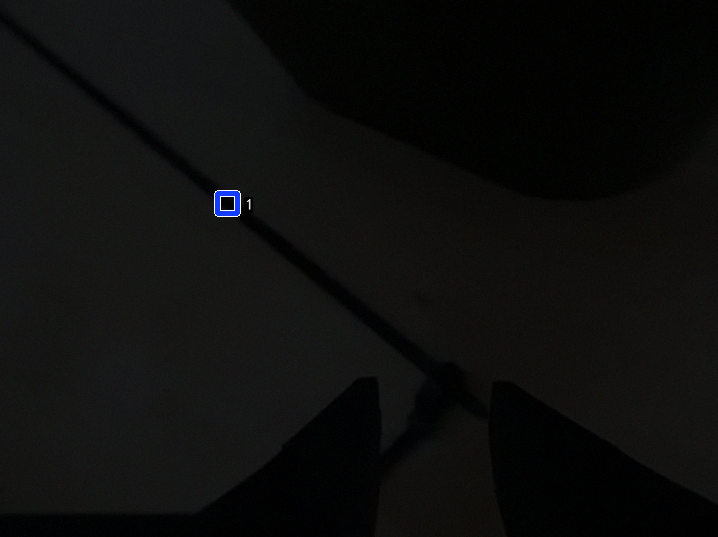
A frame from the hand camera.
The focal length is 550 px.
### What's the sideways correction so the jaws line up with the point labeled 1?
0.064 m to the left

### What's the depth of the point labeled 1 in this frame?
0.187 m

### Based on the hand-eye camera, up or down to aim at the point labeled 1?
up

